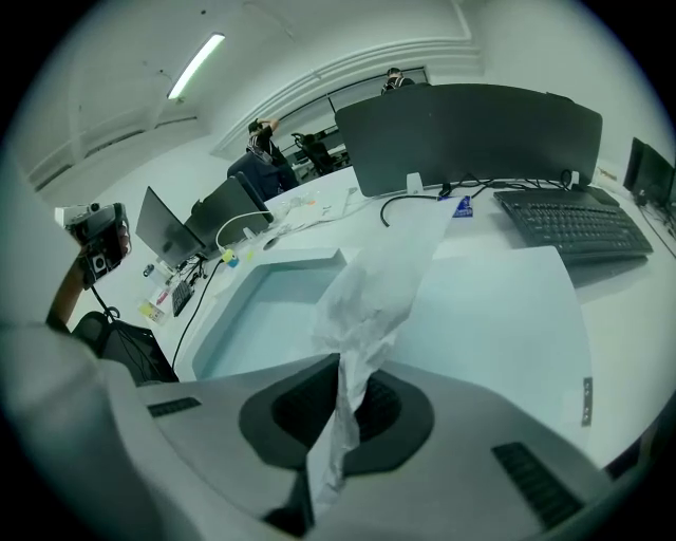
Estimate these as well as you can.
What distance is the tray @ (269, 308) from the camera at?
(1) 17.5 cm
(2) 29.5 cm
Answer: 2
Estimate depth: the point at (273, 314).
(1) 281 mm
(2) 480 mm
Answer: 1
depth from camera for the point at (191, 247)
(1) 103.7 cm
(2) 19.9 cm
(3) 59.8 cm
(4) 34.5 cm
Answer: 3
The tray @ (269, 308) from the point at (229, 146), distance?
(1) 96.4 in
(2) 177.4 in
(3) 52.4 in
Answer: 2
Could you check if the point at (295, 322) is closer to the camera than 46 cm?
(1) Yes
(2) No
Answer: 1
